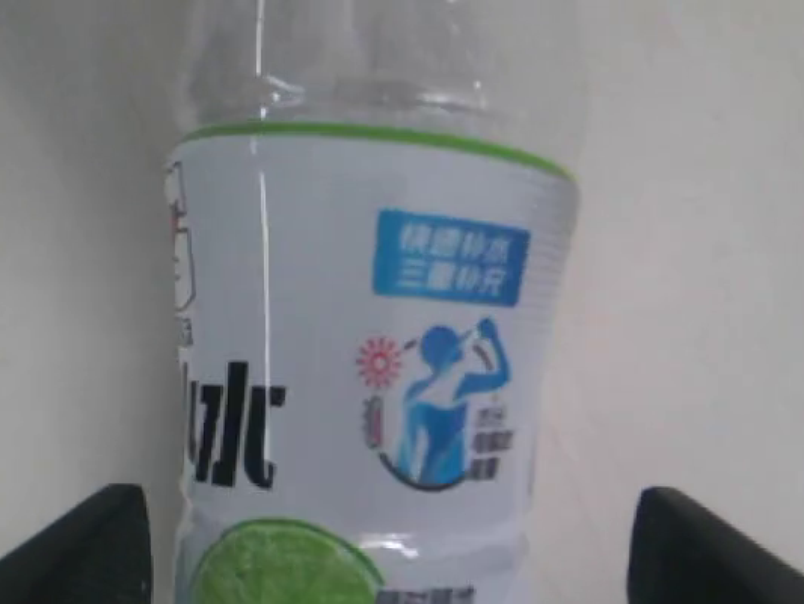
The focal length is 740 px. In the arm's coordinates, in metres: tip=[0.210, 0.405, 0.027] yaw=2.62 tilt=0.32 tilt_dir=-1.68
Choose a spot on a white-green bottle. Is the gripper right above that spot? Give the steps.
White-green bottle: at (362, 378)
Going straight down, the gripper lands at: (386, 531)
Gap right in the picture ≈ -0.002 m
Gap up in the picture ≈ 0.027 m
Picture right, in the arm's axes = (cos(yaw), sin(yaw)) = (cos(2.62), sin(2.62)) = (-0.867, 0.498)
Picture up, in the arm's axes = (-sin(yaw), cos(yaw)) = (-0.498, -0.867)
Move = gap right · picture right + gap up · picture up = -0.002 · (-0.867, 0.498) + 0.027 · (-0.498, -0.867) = (-0.012, -0.024) m
Goal = tip + move = (0.210, 0.405) + (-0.012, -0.024) = (0.198, 0.381) m
Distance to move = √((-0.012)² + (-0.024)²) = 0.027 m
Lined up (within 0.02 m)? 0.027 ≥ 0.02, so no
